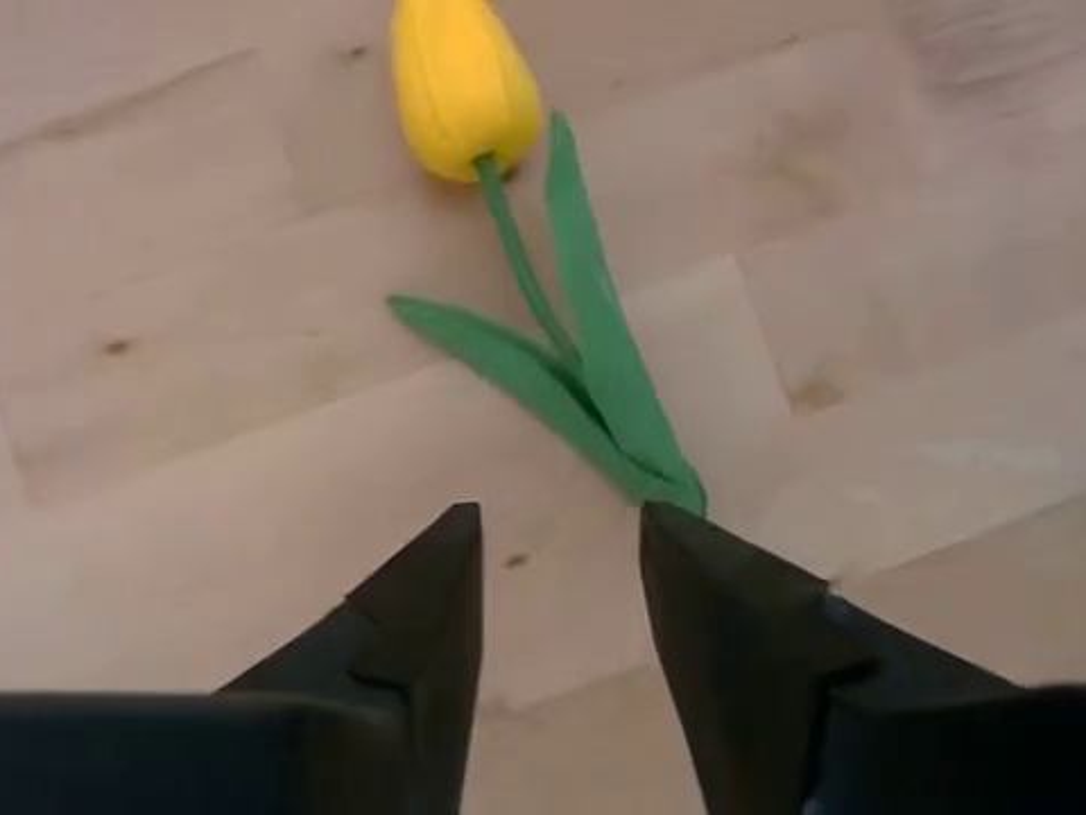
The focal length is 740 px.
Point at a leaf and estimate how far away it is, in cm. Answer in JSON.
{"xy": [494, 349], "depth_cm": 19.3}
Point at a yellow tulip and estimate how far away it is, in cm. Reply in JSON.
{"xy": [469, 103], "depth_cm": 17.4}
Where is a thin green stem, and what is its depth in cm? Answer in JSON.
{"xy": [514, 247], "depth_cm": 19.0}
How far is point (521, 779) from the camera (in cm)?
19.8
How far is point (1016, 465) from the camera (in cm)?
20.1
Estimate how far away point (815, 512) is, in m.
0.199
